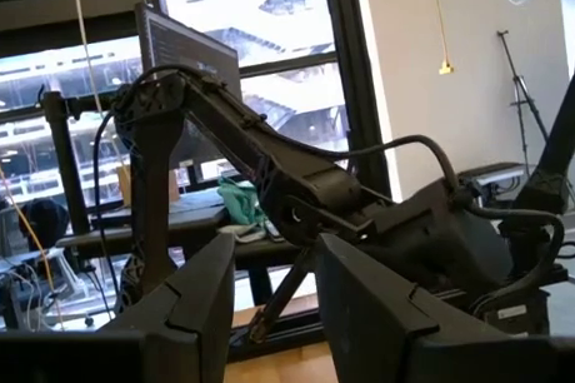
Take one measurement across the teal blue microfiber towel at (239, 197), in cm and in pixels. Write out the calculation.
Actual size ~ 12.5 cm
Edge pixels: (233, 180), (249, 224)
Apparent size = sqrt((249 - 233)**2 + (224 - 180)**2) = 47 px
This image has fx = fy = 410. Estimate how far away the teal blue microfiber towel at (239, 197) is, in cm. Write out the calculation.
Distance from the camera = focal length * actual size / apparent size = 410 * 12.5 / 47 = 109.0 cm
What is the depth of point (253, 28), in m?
3.21
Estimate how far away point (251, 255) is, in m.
0.91
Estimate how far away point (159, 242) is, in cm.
54.2
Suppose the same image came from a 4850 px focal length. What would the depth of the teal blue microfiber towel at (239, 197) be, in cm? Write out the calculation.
Distance from the camera = focal length * actual size / apparent size = 4850 * 12.5 / 47 = 1289.9 cm
